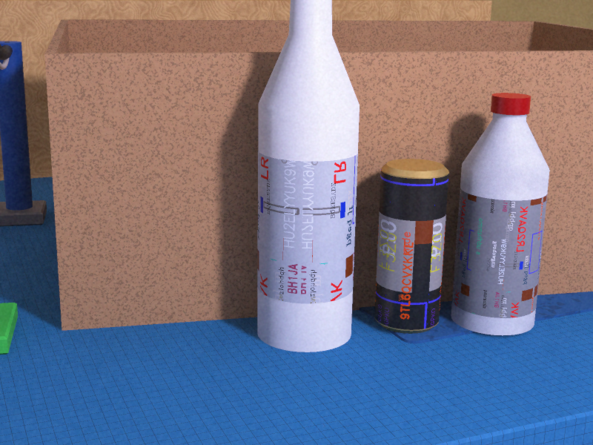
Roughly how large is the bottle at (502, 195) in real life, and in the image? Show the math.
Real size ≈ 19.2 cm
Edge pixels: (490, 333), (512, 93)
Size in pixels = √((512 - 490)² + (333 - 93)²) = 241 px
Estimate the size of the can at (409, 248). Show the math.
Real size ≈ 13.9 cm
Edge pixels: (404, 332), (415, 159)
Size in pixels = √((415 - 404)² + (332 - 159)²) = 173 px
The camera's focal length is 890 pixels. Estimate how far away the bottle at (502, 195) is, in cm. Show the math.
Depth = focal length · real size / size in pixels = 890 · 19.2 / 241 = 70.9 cm
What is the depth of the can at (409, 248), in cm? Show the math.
Depth = focal length · real size / size in pixels = 890 · 13.9 / 173 = 71.5 cm
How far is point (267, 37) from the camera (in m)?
1.079
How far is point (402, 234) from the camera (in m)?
0.690
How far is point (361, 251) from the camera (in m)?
0.754
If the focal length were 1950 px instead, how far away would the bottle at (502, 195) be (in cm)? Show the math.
Depth = focal length · real size / size in pixels = 1950 · 19.2 / 241 = 155.4 cm
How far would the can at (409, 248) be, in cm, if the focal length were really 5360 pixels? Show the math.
Depth = focal length · real size / size in pixels = 5360 · 13.9 / 173 = 430.7 cm
